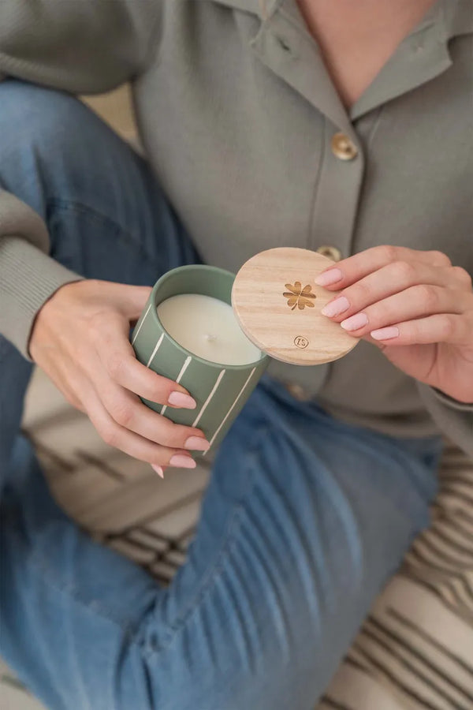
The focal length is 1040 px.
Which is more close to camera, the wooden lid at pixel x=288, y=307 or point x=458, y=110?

The wooden lid at pixel x=288, y=307 is closer to the camera.

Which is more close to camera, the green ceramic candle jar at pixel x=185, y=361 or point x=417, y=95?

The green ceramic candle jar at pixel x=185, y=361 is closer to the camera.

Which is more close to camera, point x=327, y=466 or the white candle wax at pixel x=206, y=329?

The white candle wax at pixel x=206, y=329 is closer to the camera.

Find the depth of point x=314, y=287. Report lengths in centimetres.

Depth: 62.4 cm.

